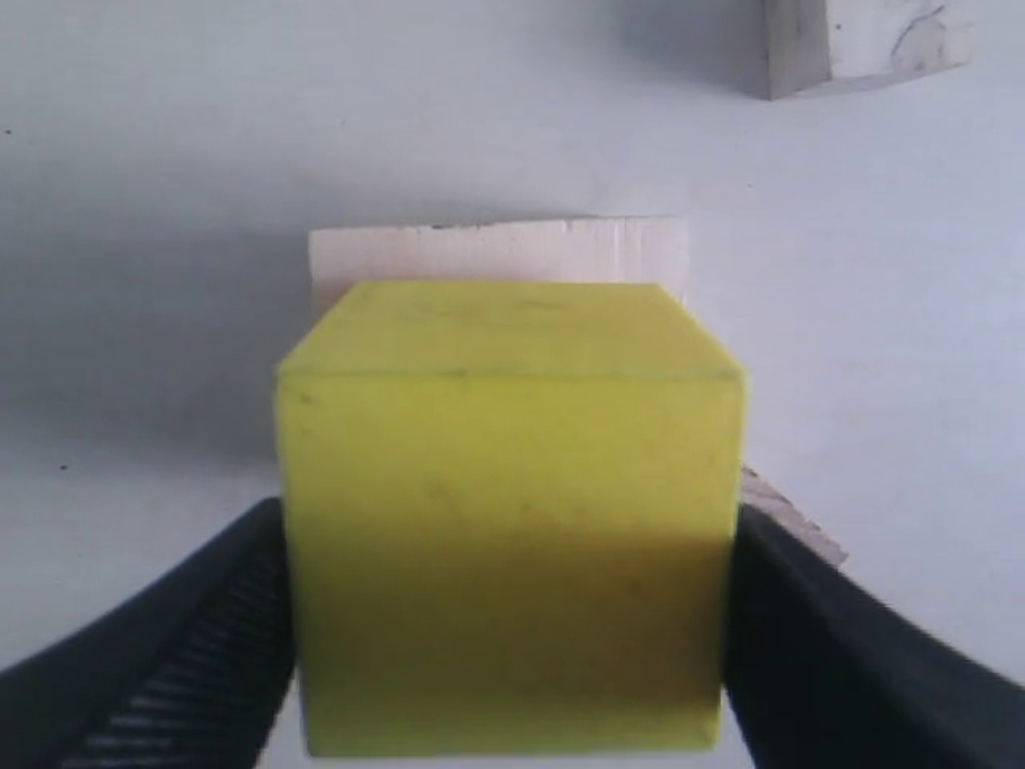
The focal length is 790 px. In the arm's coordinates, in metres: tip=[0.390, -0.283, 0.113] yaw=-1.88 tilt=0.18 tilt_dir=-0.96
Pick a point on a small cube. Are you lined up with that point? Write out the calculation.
Small cube: at (510, 455)
Spot straight below the gripper: (520, 559)
Gap right in the picture ~ -0.003 m
Gap up in the picture ~ 0.024 m
Picture right, in the arm's axes = (cos(yaw), sin(yaw)) = (cos(-1.88), sin(-1.88)) = (-0.304, -0.953)
Picture up, in the arm's axes = (-sin(yaw), cos(yaw)) = (0.953, -0.304)
Move = gap right * picture right + gap up * picture up = -0.003 * (-0.304, -0.953) + 0.024 * (0.953, -0.304) = (0.024, -0.004) m
Goal = tip + move = (0.390, -0.283) + (0.024, -0.004) = (0.414, -0.287) m
Distance to move = sqrt(0.024**2 + (-0.004)**2) = 0.024 m
Lined up (within 0.02 m)? 0.024 >= 0.02, so no
